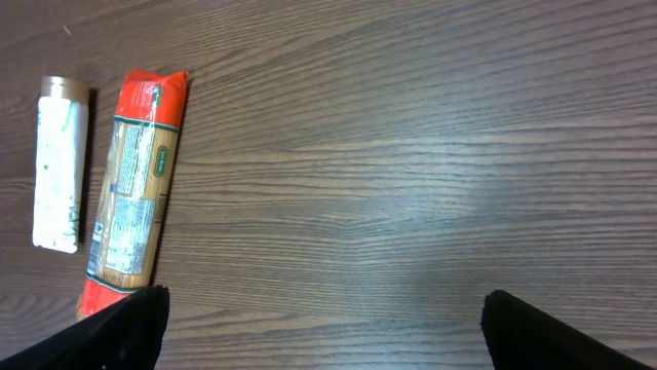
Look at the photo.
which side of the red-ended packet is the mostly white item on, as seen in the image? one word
Left
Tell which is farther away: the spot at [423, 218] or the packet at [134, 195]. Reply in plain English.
For the spot at [423, 218] versus the packet at [134, 195], the deeper object is the packet at [134, 195].
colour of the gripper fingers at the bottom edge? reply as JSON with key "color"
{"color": "black"}
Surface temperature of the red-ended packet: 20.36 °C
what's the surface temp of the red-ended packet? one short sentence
The red-ended packet's surface temperature is 20.36 °C.
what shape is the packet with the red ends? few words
long and narrow
